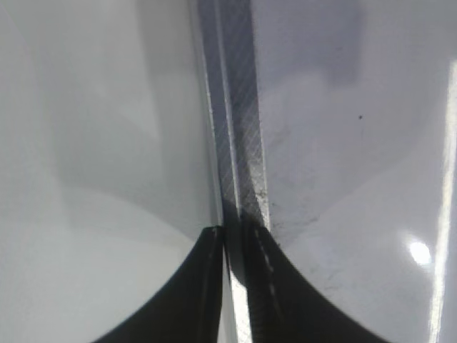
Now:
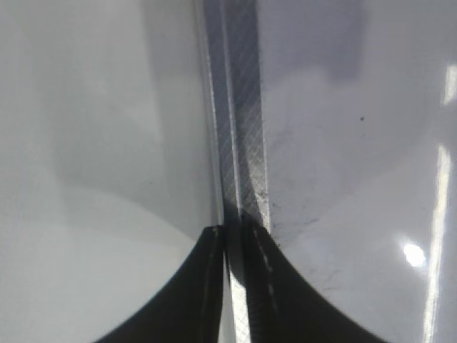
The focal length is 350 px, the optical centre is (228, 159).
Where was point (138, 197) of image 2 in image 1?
[138, 198]
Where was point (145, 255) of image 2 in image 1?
[145, 256]
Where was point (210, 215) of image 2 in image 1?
[209, 215]
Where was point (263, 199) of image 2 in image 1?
[263, 199]
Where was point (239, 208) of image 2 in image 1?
[238, 208]
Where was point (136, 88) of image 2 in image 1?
[134, 89]
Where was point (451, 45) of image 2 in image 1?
[449, 42]
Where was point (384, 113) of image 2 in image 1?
[382, 111]
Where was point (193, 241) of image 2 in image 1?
[193, 242]
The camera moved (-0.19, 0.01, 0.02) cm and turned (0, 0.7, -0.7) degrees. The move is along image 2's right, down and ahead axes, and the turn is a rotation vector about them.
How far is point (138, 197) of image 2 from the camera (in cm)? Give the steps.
In image 1: (138, 198)
Lens distortion: small
Corrected for the turn = (138, 198) rotated by (0, -0.7, 0.7) degrees = (133, 197)
Parallax in x = 133 - 138 = -5 px, too small to triangulate
Depth ≈ 11.7 cm
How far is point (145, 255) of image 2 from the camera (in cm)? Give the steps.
In image 1: (145, 256)
Lens distortion: small
Corrected for the turn = (145, 256) rotated by (0, -0.7, 0.7) degrees = (139, 255)
Parallax in x = 139 - 145 = -6 px, too small to triangulate
Depth ≈ 12.3 cm
